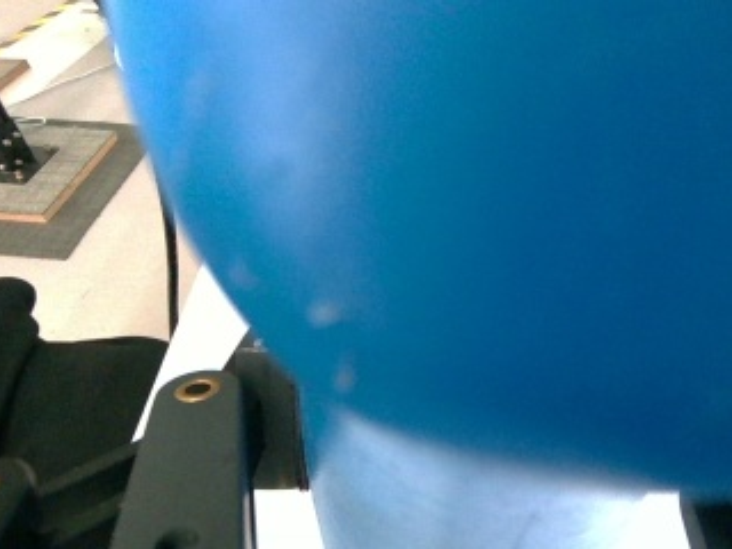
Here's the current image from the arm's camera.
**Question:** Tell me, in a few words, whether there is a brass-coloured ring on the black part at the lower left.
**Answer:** Yes, there is one.

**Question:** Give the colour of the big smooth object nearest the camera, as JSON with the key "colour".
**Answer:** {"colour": "blue"}

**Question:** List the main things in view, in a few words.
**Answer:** Large smooth object, black gripper parts, dark cloth, floor, mat, board, cable

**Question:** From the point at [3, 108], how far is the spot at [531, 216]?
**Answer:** 6.2 ft.

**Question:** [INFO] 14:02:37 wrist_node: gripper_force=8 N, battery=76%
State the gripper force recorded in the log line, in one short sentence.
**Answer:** The recorded gripper force is 8 N.

